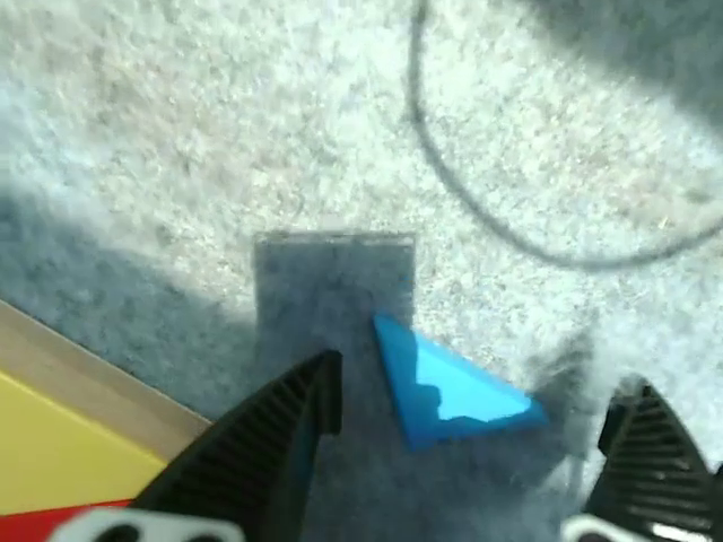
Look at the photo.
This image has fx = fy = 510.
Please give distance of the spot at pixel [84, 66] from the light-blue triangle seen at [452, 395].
I'd say 11.1 cm.
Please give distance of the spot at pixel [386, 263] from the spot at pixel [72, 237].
I'd say 7.3 cm.
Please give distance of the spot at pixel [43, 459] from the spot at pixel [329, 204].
I'd say 9.4 cm.
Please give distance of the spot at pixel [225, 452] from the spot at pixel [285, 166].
I'd say 6.1 cm.
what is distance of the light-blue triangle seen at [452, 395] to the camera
Roughly 12.5 cm from the viewpoint.
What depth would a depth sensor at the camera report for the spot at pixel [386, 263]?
Close to 12.1 cm.
